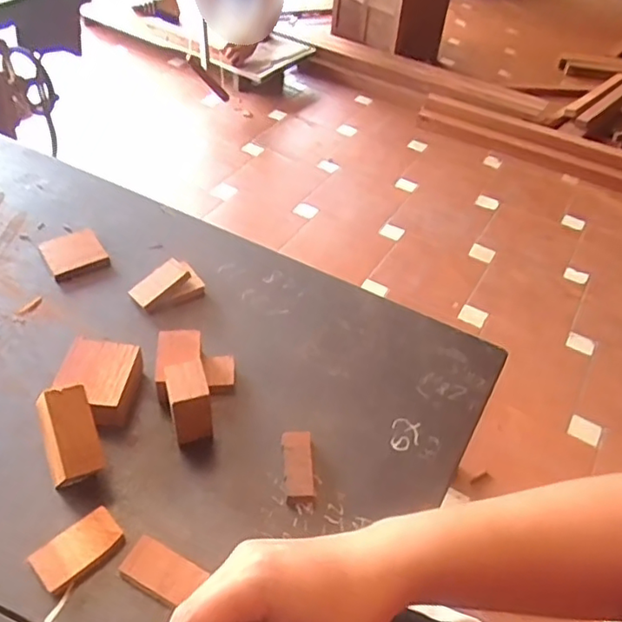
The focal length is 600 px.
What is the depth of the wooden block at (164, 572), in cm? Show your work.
Endpoints: (129, 552), (192, 592)
True size ≈ 4.9 cm
Apparent size = √((192 - 129)² + (592 - 552)²) = 75 px
Depth = focal length · true size / apparent size = 600 · 4.9 / 75 = 39.2 cm
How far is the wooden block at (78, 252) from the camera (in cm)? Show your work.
Endpoints: (45, 264), (101, 244)
True size ≈ 6.0 cm
Apparent size = √((101 - 45)² + (264 - 244)²) = 59 px
Depth = focal length · true size / apparent size = 600 · 6.0 / 59 = 61.0 cm
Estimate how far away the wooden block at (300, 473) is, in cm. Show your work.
Endpoints: (294, 431), (300, 503)
True size ≈ 5.5 cm
Apparent size = √((300 - 294)² + (503 - 431)²) = 72 px
Depth = focal length · true size / apparent size = 600 · 5.5 / 72 = 45.8 cm
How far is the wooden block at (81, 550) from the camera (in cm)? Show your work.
Endpoints: (38, 578), (116, 521)
True size ≈ 6.4 cm
Apparent size = √((116 - 38)² + (578 - 521)²) = 97 px
Depth = focal length · true size / apparent size = 600 · 6.4 / 97 = 39.6 cm
